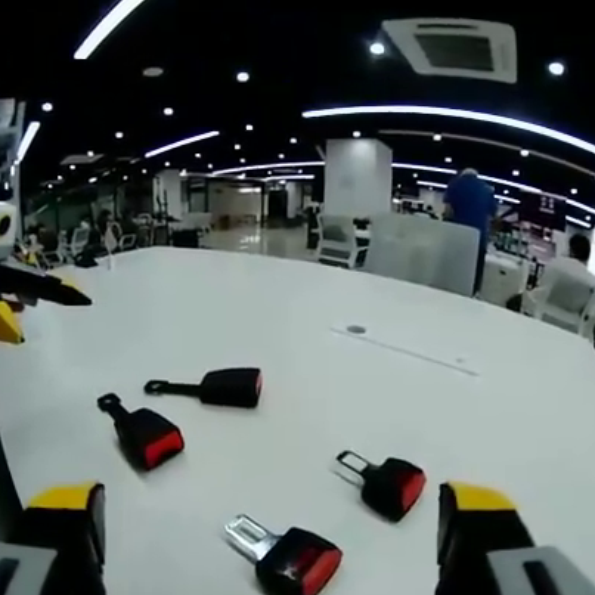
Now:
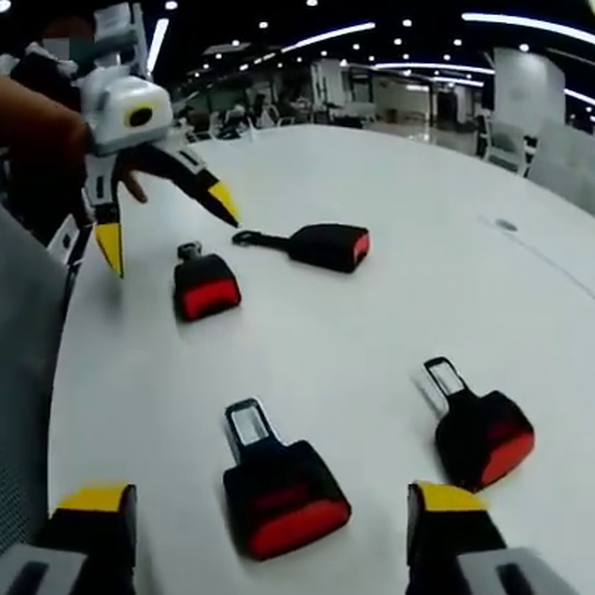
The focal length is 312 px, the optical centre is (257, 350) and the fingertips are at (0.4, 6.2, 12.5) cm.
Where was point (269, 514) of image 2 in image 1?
[300, 574]
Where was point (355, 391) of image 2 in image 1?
[297, 490]
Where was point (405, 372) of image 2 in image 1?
[324, 467]
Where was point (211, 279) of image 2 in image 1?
[161, 433]
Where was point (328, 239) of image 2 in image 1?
[233, 383]
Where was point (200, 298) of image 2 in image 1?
[155, 451]
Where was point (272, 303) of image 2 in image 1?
[204, 443]
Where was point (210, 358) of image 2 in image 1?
[180, 496]
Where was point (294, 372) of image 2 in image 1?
[250, 490]
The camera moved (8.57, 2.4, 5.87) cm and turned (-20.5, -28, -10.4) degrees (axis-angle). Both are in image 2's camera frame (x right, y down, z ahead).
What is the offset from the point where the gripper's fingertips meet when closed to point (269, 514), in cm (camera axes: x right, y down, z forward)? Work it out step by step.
In image 1: (300, 574)
Lens distortion: large, but it mostly cancels out here
Corrected for the turn = (300, 574) rotated by (20.5, 28, 10.4) degrees = (422, 472)
Parallax in x = 422 - 269 = 153 px
Pixels from centre = 422 - 257 = 165 px
Depth = (focal length * move right - pixels from centre * move ahead) / parallax = (312 * 8.57 - 165 * 5.87) / 153 = (2673.84 - 968.55) / 153 = 1705.29 / 153 = 11.1 cm
Right of the camera ≈ 0.5 cm
Down from the camera ≈ 6.4 cm
Offset = (right, down, depth) - fingertips = (0.5, 6.4, 11.1) - (0.4, 6.2, 12.5) = (0.1, 0.2, -1.4) cm
Between the fingers? yes
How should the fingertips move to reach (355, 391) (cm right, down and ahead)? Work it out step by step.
In image 1: (297, 490)
Lens distortion: small
Corrected for the turn = (297, 490) rotated by (20.5, 28, 10.4) degrees = (444, 402)
Parallax in x = 444 - 355 = 89 px
Pixels from centre = 444 - 257 = 187 px
Depth = (focal length * move right - pixels from centre * move ahead) / parallax = (312 * 8.57 - 187 * 5.87) / 89 = (2673.84 - 1097.69) / 89 = 1576.15 / 89 = 17.7 cm
Right of the camera ≈ 5.7 cm
Down from the camera ≈ 2.4 cm
Offset = (right, down, depth) - fingertips = (5.7, 2.4, 17.7) - (0.4, 6.2, 12.5) = (5.3, -3.8, 5.2) cm
Between the fingers? no
